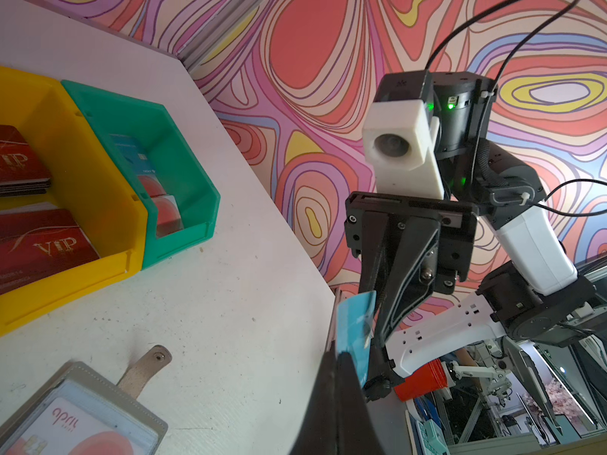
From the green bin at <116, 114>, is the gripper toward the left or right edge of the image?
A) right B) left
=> A)
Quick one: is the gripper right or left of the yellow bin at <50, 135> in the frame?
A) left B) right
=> B)
